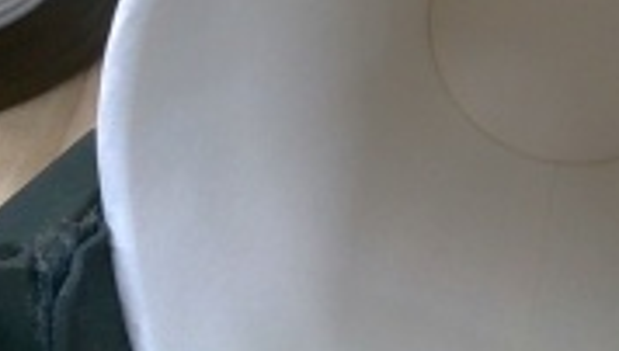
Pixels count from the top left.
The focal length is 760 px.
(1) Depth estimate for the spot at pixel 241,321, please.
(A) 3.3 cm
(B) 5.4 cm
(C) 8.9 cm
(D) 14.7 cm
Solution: (C)
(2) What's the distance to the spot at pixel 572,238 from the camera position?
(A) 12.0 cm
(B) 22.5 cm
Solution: (A)
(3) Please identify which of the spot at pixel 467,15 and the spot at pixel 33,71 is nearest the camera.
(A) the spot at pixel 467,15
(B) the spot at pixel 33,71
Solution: (A)
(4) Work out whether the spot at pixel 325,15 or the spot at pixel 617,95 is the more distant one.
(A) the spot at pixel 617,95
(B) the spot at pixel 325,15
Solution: (A)
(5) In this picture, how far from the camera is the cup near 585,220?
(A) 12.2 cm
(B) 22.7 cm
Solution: (A)
